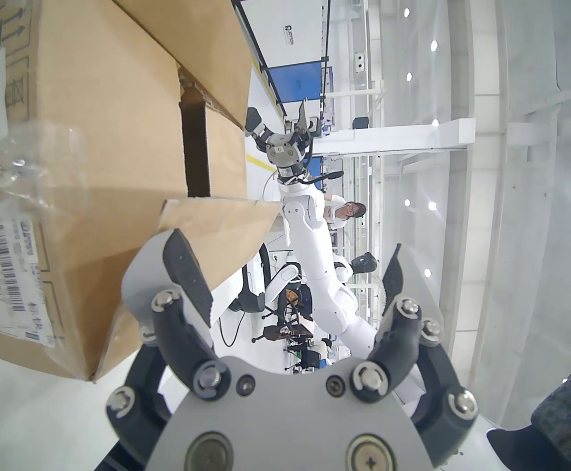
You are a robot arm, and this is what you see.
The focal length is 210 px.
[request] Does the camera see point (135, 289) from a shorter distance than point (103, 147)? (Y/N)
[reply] Y
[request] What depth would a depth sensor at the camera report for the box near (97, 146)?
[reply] 0.1m
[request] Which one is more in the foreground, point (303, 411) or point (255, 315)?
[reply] point (303, 411)
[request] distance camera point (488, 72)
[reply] 3.8m
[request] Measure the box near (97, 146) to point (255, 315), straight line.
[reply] 2.9m
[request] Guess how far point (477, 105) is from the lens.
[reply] 4.0m
